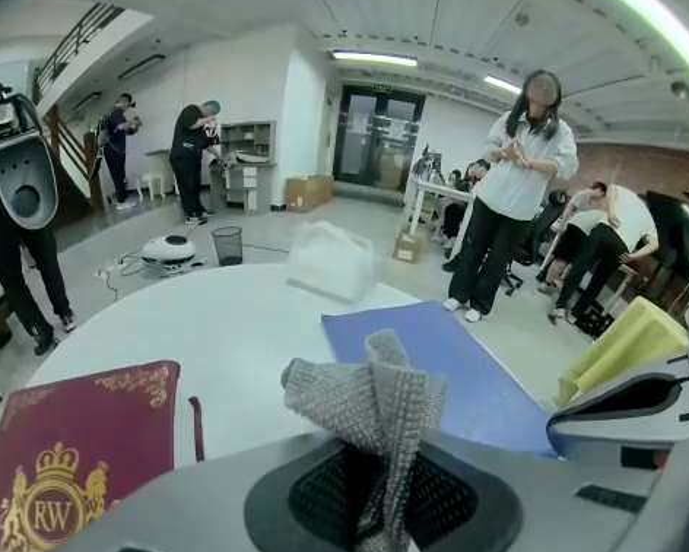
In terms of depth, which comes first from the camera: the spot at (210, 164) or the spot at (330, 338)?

That's the spot at (330, 338).

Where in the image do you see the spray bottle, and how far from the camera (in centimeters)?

I don't see any spray bottle in this image.

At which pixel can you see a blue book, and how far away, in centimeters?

(457, 368), 16.9 centimeters

